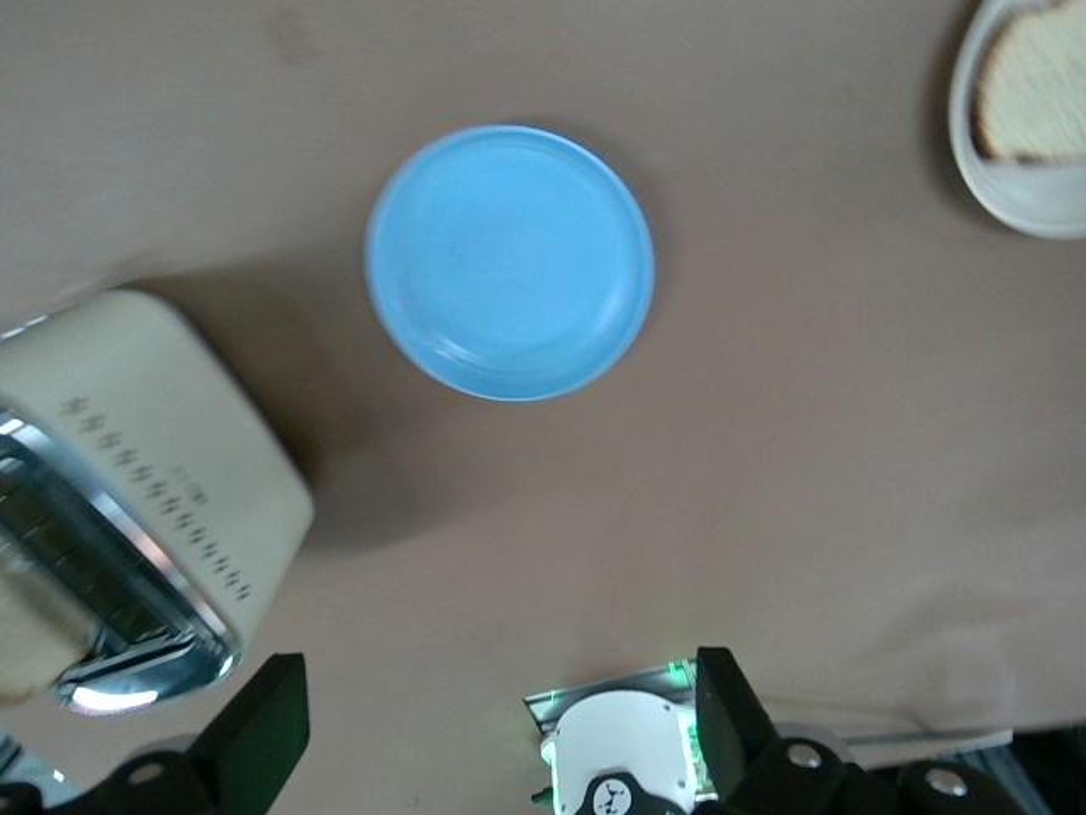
**When adding a border on one side to centre the toaster, which side gets the border, left or right?**
left

**To drag the toaster away from the centre of the photo, which way should it be pulled, right or left?**
left

